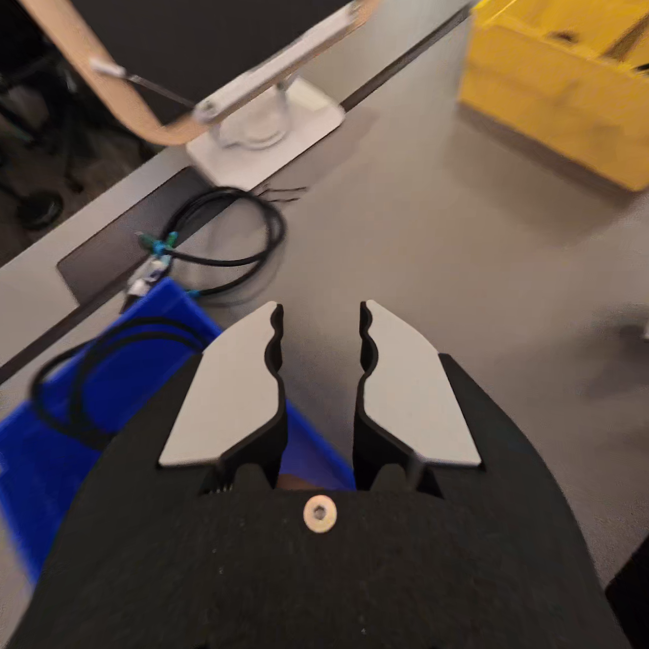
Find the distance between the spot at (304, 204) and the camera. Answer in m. 0.387 meters
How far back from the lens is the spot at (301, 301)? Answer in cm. 34.4 centimeters
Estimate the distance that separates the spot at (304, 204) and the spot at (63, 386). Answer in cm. 33.8 centimeters
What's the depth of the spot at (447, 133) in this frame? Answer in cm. 39.6 centimeters
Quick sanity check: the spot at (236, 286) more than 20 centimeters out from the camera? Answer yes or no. Yes
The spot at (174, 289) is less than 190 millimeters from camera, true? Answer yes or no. No
